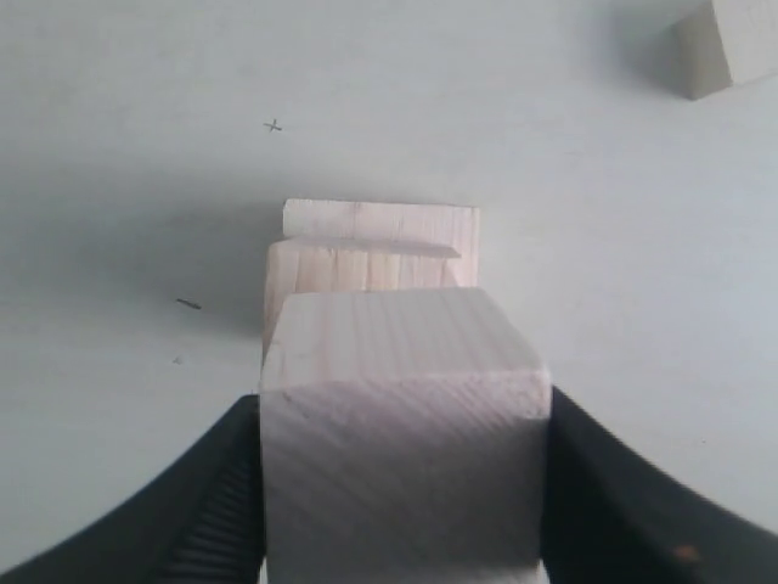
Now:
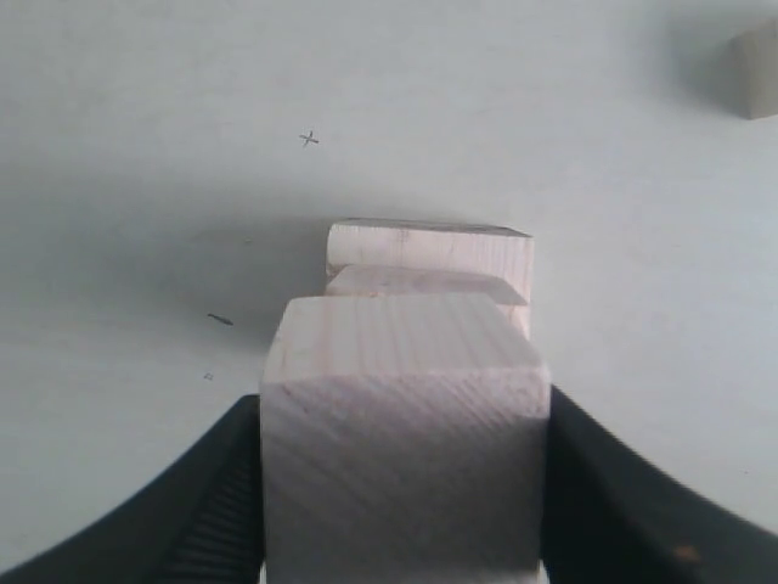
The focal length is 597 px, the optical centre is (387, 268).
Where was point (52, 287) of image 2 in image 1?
[24, 275]
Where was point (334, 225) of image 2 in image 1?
[290, 199]
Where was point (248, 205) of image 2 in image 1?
[214, 191]
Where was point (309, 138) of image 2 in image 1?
[273, 125]
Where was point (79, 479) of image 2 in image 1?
[51, 466]
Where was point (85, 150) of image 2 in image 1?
[56, 140]
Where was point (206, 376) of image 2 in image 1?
[175, 360]
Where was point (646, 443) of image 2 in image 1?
[604, 416]
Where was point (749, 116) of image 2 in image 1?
[691, 97]
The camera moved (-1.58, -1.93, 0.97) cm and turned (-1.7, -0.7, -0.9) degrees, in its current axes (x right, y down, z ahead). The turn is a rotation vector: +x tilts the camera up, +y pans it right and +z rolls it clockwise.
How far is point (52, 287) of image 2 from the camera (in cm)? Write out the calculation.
Same point in image 1: (24, 275)
Lens distortion: small
With the camera's turn undone = (24, 275) rotated by (1.7, 0.7, 0.9) degrees = (34, 252)
Shift in y = 252 − 287 = -35 px
Pixels from centre = 252 − 268 = -16 px
Depth = (focal length × move down − pixels from centre × move ahead) ÷ shift = (597 × (-1.93) − (-16) × 0.97) ÷ (-35) = (-1152.21 − (-15.52)) ÷ (-35) = -1136.69 ÷ (-35) = 32.5 cm
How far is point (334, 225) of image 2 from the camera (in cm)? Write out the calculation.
Same point in image 1: (290, 199)
Lens distortion: small
With the camera's turn undone = (290, 199) rotated by (1.7, 0.7, 0.9) degrees = (298, 180)
Shift in y = 180 − 225 = -45 px
Pixels from centre = 180 − 268 = -88 px
Depth = (focal length × move down − pixels from centre × move ahead) ÷ shift = (597 × (-1.93) − (-88) × 0.97) ÷ (-45) = (-1152.21 − (-85.36)) ÷ (-45) = -1066.85 ÷ (-45) = 23.7 cm
